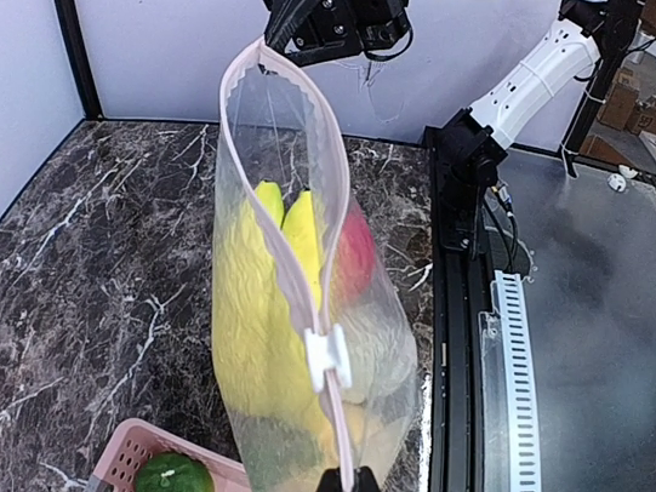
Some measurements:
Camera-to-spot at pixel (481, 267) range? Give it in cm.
54.6 cm.
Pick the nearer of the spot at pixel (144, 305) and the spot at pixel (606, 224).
The spot at pixel (144, 305).
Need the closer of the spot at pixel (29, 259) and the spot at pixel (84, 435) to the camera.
The spot at pixel (84, 435).
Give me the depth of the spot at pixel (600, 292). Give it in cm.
52.4 cm.
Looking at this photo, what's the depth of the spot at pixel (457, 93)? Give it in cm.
70.9 cm.
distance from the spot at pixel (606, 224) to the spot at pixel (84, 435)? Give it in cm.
83.5 cm.
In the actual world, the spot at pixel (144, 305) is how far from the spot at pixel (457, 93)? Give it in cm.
62.8 cm.
